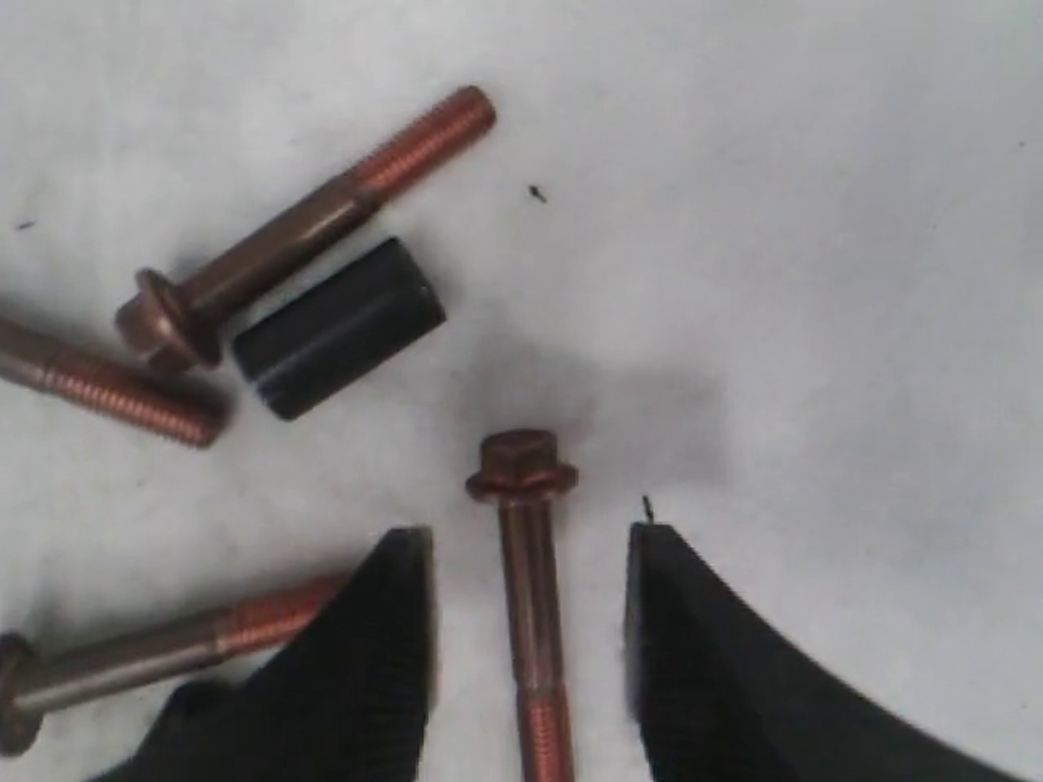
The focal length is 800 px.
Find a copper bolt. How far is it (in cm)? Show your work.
Pixel: (530, 601)
Opposite edges: (519, 733), (522, 430)
Span in the image = √((522 − 519)² + (733 − 430)²) = 303 px
Physical span ≈ 5.7 cm
Distance from the camera = focal length × physical span / span in the image = 800 × 5.7 / 303 = 15.0 cm
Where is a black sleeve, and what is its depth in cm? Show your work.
Pixel: (338, 328)
Opposite edges: (255, 384), (424, 275)
Span in the image = √((424 − 255)² + (384 − 275)²) = 201 px
Physical span ≈ 3.3 cm
Distance from the camera = focal length × physical span / span in the image = 800 × 3.3 / 201 = 13.1 cm
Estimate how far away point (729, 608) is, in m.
0.090
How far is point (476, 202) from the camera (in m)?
0.150
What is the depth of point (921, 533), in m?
0.160
